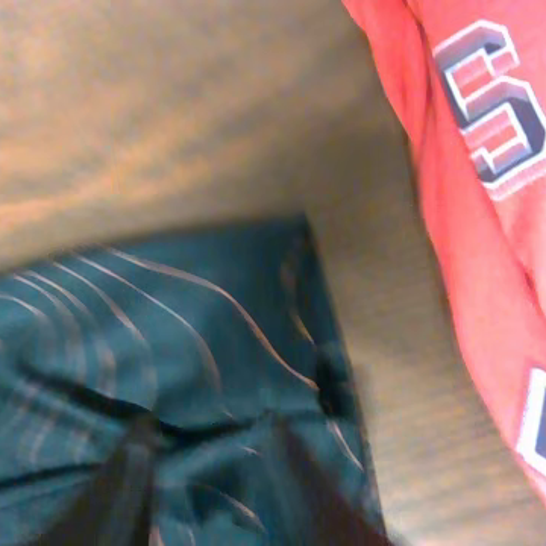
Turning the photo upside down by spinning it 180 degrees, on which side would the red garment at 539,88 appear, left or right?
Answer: Left.
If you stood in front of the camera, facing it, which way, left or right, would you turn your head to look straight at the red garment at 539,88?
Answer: Left.
